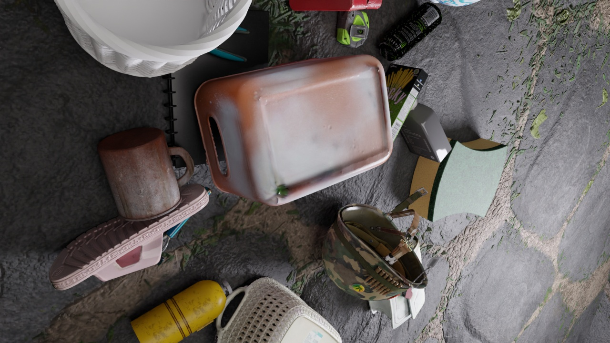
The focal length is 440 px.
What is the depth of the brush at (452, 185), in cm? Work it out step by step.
Opposite edges: (412, 179), (500, 179)
Actual size across the line of sight: about 21.7 cm
Size in pixels = 500 - 412 = 88 px
Distance = focal length * actual size / size in pixels = 440 * 21.7 / 88 = 108.5 cm
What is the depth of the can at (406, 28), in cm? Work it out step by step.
Opposite edges: (381, 55), (437, 6)
Actual size across the line of sight: about 14.2 cm
Size in pixels = sqrt((437 - 381)^2 + (55 - 6)^2) = 74 px
Distance = focal length * actual size / size in pixels = 440 * 14.2 / 74 = 84.4 cm
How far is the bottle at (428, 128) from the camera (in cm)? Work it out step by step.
Opposite edges: (413, 106), (441, 161)
Actual size across the line of sight: about 12.9 cm
Size in pixels = sqrt((441 - 413)^2 + (161 - 106)^2) = 62 px
Distance = focal length * actual size / size in pixels = 440 * 12.9 / 62 = 91.5 cm
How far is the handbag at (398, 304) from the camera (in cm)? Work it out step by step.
Opposite edges: (420, 251), (370, 311)
Actual size across the line of sight: about 18.8 cm
Size in pixels = sqrt((420 - 370)^2 + (311 - 251)^2) = 78 px
Distance = focal length * actual size / size in pixels = 440 * 18.8 / 78 = 106.1 cm
